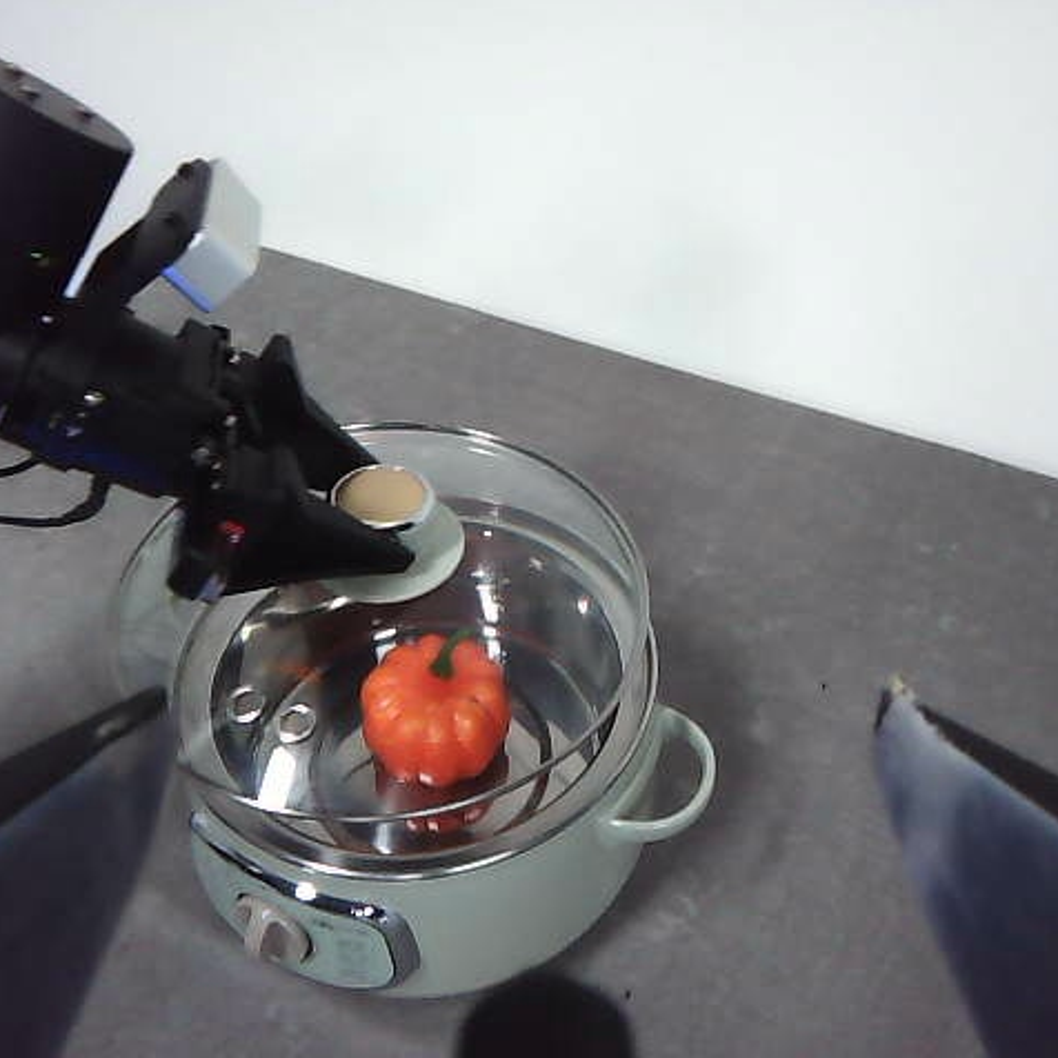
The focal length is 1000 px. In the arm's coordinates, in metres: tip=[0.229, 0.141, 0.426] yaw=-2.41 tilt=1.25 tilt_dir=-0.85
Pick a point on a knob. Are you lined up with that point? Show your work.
Knob: at (276, 936)
Spot straight below the gripper: below the image
Offset right in the image ≈ -0.096 m
Offset up in the image ≈ 0.134 m
Image right, in the arm's axes = (cos(yaw), sin(yaw)) = (cos(-2.41), sin(-2.41)) = (-0.744, -0.668)
Image up, in the arm's axes = (-sin(yaw), cos(yaw)) = (0.668, -0.744)
Move = offset right × image right + offset up × image up = -0.096 × (-0.744, -0.668) + 0.134 × (0.668, -0.744) = (0.161, -0.036) m
Goal = tip + move = (0.229, 0.141) + (0.161, -0.036) = (0.390, 0.105) m
Distance to move = √(0.161² + (-0.036)²) = 0.165 m
Lined up (within 0.02 m)? 0.165 ≥ 0.02, so no
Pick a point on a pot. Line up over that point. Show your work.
Pot: at (356, 879)
Spot straight below the gripper: below the image
Offset right in the image ≈ -0.059 m
Offset up in the image ≈ 0.136 m
Image right, in the arm's axes = (cos(yaw), sin(yaw)) = (cos(-2.41), sin(-2.41)) = (-0.744, -0.668)
Image up, in the arm's axes = (-sin(yaw), cos(yaw)) = (0.668, -0.744)
Move = offset right × image right + offset up × image up = -0.059 × (-0.744, -0.668) + 0.136 × (0.668, -0.744) = (0.135, -0.062) m
Goal = tip + move = (0.229, 0.141) + (0.135, -0.062) = (0.364, 0.079) m
Distance to move = √(0.135² + (-0.062)²) = 0.149 m
Already lined up (within 0.02 m)? 0.149 ≥ 0.02, so no
